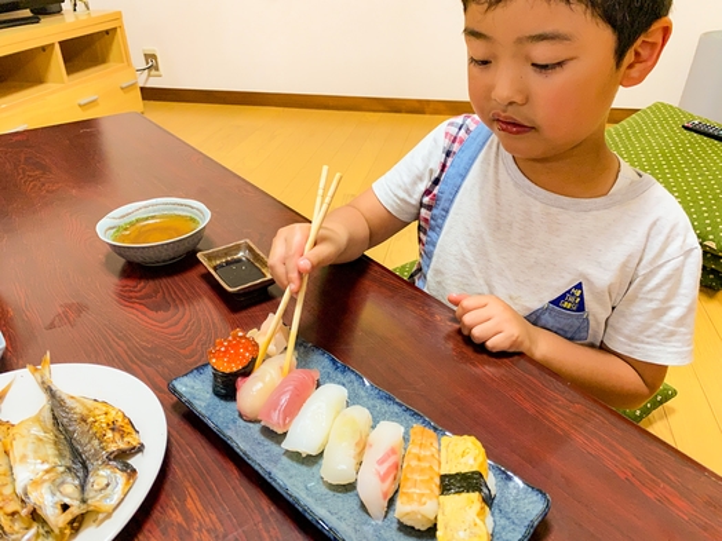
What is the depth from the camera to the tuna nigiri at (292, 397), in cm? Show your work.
Edge pixels: (309, 369), (268, 428)
Physical size across the line of sight ≈ 8.4 cm
Apparent size = √((309 − 268)² + (428 − 369)²) = 72 px
Focal length ≈ 560 px
Depth = focal length × physical size ÷ apparent size = 560 × 8.4 ÷ 72 = 65.3 cm
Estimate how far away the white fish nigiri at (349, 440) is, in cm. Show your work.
Edge pixels: (358, 404), (333, 484)
Physical size across the line of sight ≈ 9.1 cm
Apparent size = √((358 − 333)² + (484 − 404)²) = 84 px
Depth = focal length × physical size ÷ apparent size = 560 × 9.1 ÷ 84 = 60.7 cm
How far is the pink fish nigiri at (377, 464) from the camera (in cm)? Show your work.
Edge pixels: (397, 423), (370, 516)
Physical size across the line of sight ≈ 10.1 cm
Apparent size = √((397 − 370)² + (516 − 423)²) = 97 px
Depth = focal length × physical size ÷ apparent size = 560 × 10.1 ÷ 97 = 58.3 cm
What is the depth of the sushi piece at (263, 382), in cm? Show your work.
Edge pixels: (283, 352), (245, 420)
Physical size across the line of sight ≈ 9.5 cm
Apparent size = √((283 − 245)² + (420 − 352)²) = 78 px
Depth = focal length × physical size ÷ apparent size = 560 × 9.5 ÷ 78 = 68.2 cm
